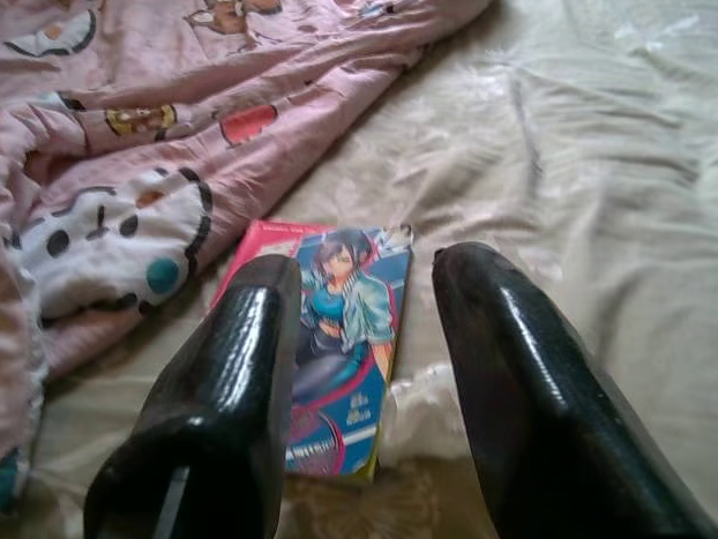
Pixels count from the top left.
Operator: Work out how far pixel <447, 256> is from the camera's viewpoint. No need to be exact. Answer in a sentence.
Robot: From the lens, pixel <447, 256> is about 0.10 meters away.
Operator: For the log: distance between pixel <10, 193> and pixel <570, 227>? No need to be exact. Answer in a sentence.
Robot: The distance from pixel <10, 193> to pixel <570, 227> is 0.41 meters.
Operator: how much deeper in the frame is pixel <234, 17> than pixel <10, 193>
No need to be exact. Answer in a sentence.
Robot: The extra depth of pixel <234, 17> over pixel <10, 193> is 0.33 meters.
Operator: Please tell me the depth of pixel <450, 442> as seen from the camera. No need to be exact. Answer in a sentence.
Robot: The camera's distance to pixel <450, 442> comes out to 0.23 meters.
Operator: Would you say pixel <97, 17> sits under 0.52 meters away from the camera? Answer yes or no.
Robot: No.
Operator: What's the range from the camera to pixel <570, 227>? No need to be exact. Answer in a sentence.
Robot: The z-distance from the camera to pixel <570, 227> is 0.35 meters.
